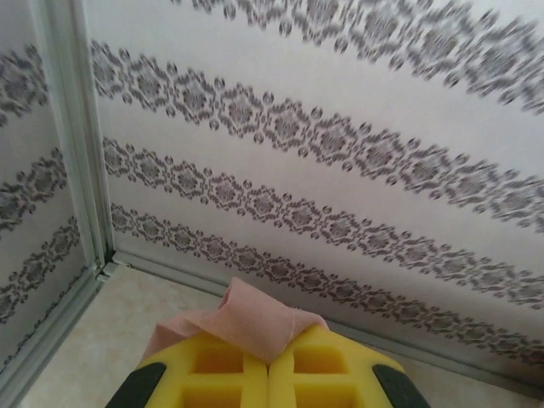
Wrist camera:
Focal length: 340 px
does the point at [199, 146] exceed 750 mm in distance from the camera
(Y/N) N
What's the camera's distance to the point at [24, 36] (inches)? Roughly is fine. The camera is 14 in from the point at [24, 36].
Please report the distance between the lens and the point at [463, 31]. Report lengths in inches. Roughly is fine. Around 12 in.
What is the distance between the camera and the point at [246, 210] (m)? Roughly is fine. It's 0.51 m away.
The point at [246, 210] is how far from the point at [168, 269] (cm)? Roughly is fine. Around 22 cm, point to point.
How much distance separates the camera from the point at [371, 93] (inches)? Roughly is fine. About 14 in from the camera.
